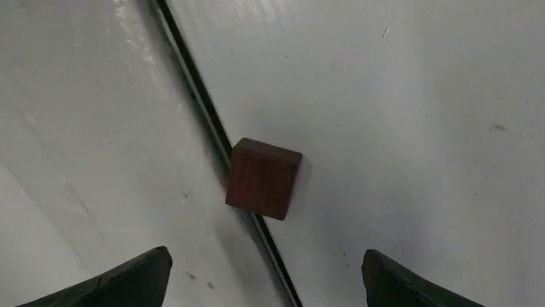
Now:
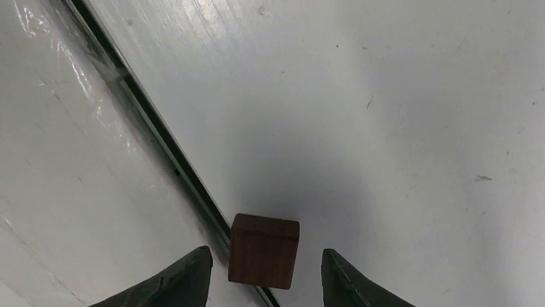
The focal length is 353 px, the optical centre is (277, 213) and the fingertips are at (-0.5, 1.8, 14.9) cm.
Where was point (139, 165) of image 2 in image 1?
[154, 73]
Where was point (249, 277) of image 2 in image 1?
[245, 202]
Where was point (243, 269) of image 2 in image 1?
[241, 192]
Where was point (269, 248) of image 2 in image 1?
[267, 171]
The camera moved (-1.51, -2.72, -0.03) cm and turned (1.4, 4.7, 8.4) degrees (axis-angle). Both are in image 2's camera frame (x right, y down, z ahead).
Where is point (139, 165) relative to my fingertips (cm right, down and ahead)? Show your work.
Same point in image 1: (154, 73)
Lens distortion: small
Without the rotation = (154, 73) rotated by (-1.4, -4.7, -8.4) degrees = (103, 100)
Parallax in y = 100 - 165 = -65 px
Pixels from centre = 100 - 213 = -113 px
Depth = (focal length * move down - pixels from centre * move ahead) / parallax = (353 * (-2.72) - (-113) * (-0.03)) / (-65) = (-960.16 - 3.39) / (-65) = -963.55 / (-65) = 14.8 cm
Right of the camera = (x - centre x) * depth / focal length = (139 - 277) * 14.8 / 353 = -5.8 cm
Down from the camera = (y - centre y) * depth / focal length = (165 - 213) * 14.8 / 353 = -2.0 cm
Offset = (right, down, depth) - fingertips = (-5.8, -2.0, 14.8) - (-0.5, 1.8, 14.9) = (-5.3, -3.8, -0.1) cm
Would the fingertips close on that exact spot? no
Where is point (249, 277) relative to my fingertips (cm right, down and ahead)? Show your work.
Same point in image 1: (245, 202)
Lens distortion: small
Without the rotation = (245, 202) rotated by (-1.4, -4.7, -8.4) degrees = (215, 218)
Parallax in y = 218 - 277 = -59 px
Pixels from centre = 218 - 213 = 5 px
Depth = (focal length * move down - pixels from centre * move ahead) / parallax = (353 * (-2.72) - 5 * (-0.03)) / (-59) = (-960.16 - (-0.15)) / (-59) = -960.01 / (-59) = 16.3 cm
Right of the camera = (x - centre x) * depth / focal length = (249 - 277) * 16.3 / 353 = -1.3 cm
Down from the camera = (y - centre y) * depth / focal length = (277 - 213) * 16.3 / 353 = 3.0 cm
Offset = (right, down, depth) - fingertips = (-1.3, 3.0, 16.3) - (-0.5, 1.8, 14.9) = (-0.8, 1.2, 1.4) cm
Would the fingertips close on that exact spot? maybe
